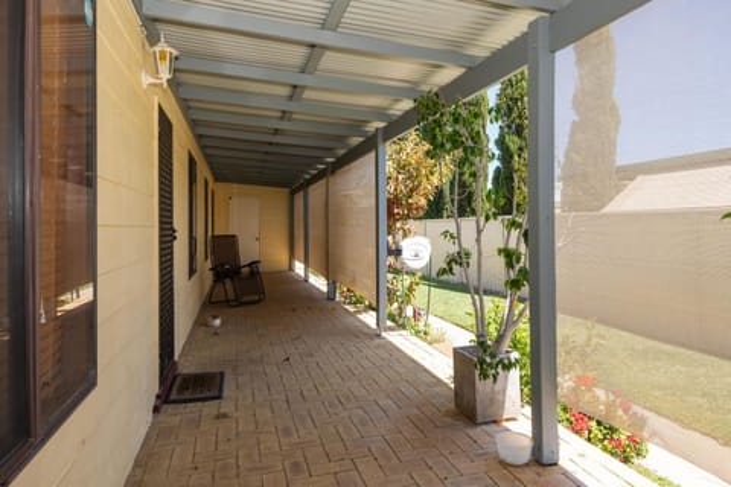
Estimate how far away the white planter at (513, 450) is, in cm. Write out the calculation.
Endpoints: (495, 445), (533, 445)
True size ≈ 20.2 cm
Apparent size = 533 − 495 = 38 px
Focal length ≈ 450 px
Distance = focal length × true size / apparent size = 450 × 20.2 / 38 = 239.2 cm
